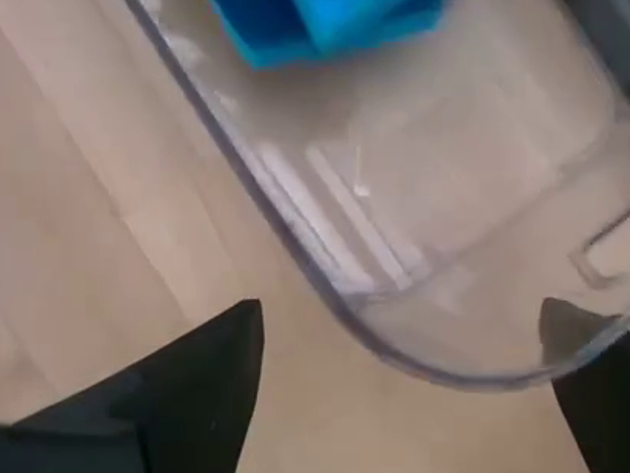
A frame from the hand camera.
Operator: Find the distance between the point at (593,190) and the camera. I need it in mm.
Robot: 196
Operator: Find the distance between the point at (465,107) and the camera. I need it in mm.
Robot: 197
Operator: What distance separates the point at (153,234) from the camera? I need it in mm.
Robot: 179
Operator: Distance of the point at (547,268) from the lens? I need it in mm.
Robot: 189
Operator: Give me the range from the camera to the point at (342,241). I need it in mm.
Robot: 184
